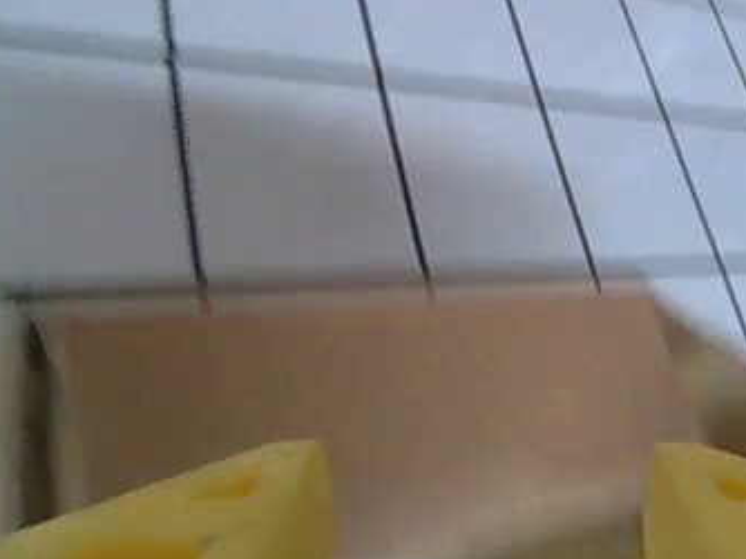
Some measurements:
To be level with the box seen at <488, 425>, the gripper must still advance 6.9cm.
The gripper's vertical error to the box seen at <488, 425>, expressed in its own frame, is 5.7cm down.
